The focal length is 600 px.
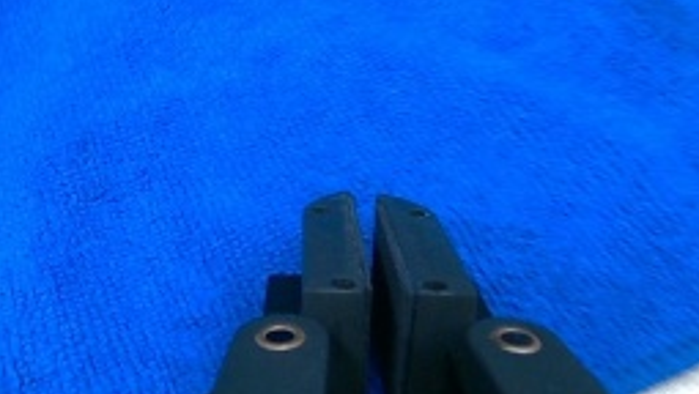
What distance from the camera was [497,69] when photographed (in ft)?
0.485

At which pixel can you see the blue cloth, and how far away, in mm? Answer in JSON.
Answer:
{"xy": [146, 102], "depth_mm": 140}

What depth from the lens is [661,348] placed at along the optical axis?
0.371 feet

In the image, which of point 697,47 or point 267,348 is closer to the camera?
point 267,348

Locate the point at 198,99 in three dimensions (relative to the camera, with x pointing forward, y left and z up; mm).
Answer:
(140, 36, 23)

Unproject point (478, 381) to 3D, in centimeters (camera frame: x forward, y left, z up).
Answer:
(6.6, -1.4, -2.1)

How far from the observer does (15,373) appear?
106 millimetres

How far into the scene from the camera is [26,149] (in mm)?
133

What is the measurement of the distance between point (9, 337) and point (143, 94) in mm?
63

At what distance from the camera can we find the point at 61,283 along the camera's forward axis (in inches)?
4.61

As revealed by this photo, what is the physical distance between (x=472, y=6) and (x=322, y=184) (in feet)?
0.226

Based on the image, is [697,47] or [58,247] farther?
[697,47]

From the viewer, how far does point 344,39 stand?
0.152m

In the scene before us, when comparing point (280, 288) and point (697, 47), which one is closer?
point (280, 288)

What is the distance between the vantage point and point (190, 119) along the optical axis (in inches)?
5.41

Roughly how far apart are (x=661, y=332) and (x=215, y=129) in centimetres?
10.1

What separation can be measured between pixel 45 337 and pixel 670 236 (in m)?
0.126

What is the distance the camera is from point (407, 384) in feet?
0.258
